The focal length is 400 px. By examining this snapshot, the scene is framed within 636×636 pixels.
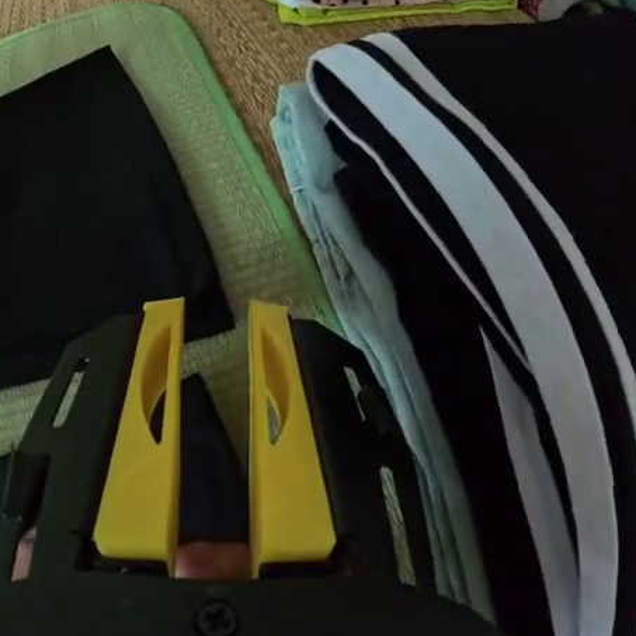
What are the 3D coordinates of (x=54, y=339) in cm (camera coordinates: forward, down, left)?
(20.1, 1.3, 15.7)

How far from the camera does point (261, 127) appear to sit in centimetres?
28.6

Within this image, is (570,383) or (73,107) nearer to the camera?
(570,383)

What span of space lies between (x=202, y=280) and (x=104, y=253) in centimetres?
6.9

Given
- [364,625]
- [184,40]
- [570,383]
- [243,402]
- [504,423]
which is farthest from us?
[184,40]

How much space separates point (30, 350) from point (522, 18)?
0.66 m

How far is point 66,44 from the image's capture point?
31.1 cm

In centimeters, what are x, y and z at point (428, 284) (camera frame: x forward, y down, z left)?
(17.3, -1.4, -4.9)

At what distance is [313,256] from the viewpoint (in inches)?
9.69

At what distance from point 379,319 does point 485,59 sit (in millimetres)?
130

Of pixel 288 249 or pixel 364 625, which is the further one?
pixel 288 249

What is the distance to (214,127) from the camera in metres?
0.28

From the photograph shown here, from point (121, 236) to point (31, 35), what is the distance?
36.5 cm

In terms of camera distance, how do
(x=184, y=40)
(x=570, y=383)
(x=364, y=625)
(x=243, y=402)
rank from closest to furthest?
(x=364, y=625), (x=570, y=383), (x=243, y=402), (x=184, y=40)

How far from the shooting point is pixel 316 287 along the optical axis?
239 millimetres

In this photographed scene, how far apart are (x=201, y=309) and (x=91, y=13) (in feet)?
1.40

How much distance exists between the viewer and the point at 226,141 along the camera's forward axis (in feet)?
0.90

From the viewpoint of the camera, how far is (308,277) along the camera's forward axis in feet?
0.79

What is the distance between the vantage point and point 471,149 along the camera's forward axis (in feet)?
0.39

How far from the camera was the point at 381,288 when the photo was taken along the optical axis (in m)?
0.20

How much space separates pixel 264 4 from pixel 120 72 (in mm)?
189

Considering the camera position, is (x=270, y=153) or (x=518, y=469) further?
(x=270, y=153)

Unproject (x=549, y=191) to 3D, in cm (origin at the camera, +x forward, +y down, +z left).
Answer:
(11.8, -4.0, -7.8)
